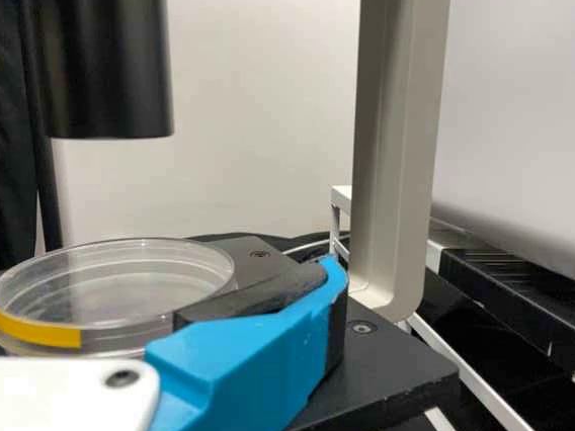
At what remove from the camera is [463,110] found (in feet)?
1.10

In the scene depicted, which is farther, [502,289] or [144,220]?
[144,220]

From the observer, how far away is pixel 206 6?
0.99 metres

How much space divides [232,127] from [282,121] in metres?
0.12

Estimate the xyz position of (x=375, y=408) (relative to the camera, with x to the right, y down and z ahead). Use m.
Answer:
(0.028, 0.061, 0.146)

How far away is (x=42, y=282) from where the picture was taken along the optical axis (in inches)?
6.75

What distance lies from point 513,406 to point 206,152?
86.3 cm

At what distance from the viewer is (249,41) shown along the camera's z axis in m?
1.02

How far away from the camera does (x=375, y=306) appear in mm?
241

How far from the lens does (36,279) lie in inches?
6.77

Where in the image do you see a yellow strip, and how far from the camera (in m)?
(39, 330), 0.143 m

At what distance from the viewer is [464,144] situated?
336mm

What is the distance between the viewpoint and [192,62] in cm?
101.5

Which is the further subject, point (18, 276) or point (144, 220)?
point (144, 220)

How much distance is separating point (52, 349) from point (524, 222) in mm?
265

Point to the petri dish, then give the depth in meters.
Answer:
[112,292], 0.169 meters

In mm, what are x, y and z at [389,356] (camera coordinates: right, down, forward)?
(38, 52, 171)

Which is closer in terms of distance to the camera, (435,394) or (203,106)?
(435,394)

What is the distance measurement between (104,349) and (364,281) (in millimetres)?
153
